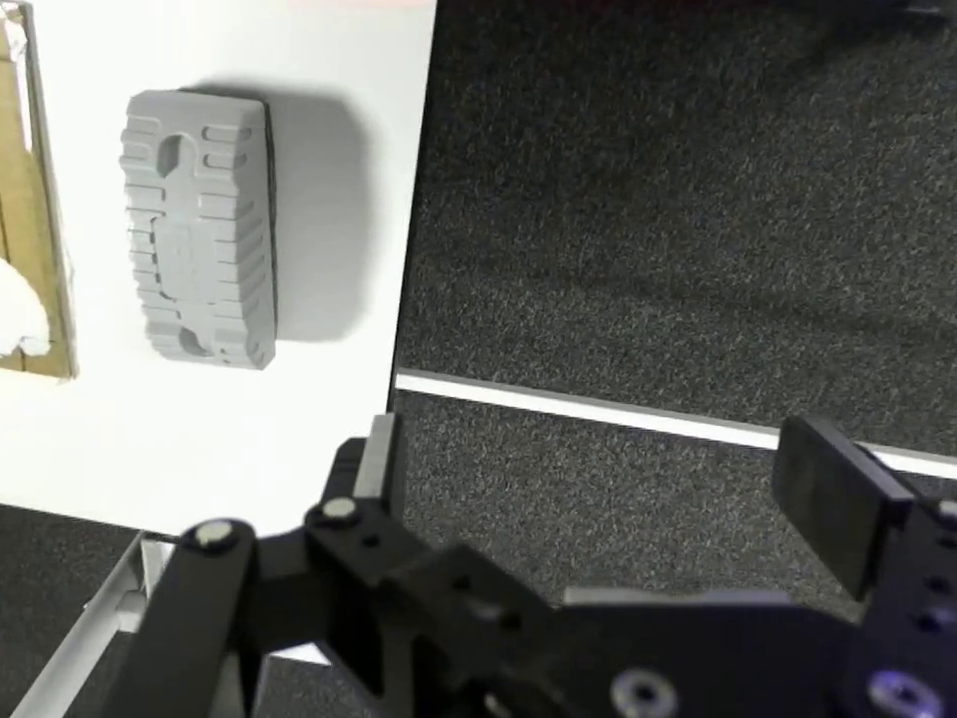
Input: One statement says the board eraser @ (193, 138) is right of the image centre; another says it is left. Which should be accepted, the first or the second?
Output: The second
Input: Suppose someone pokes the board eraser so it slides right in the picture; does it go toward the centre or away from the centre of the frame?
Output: Toward the centre
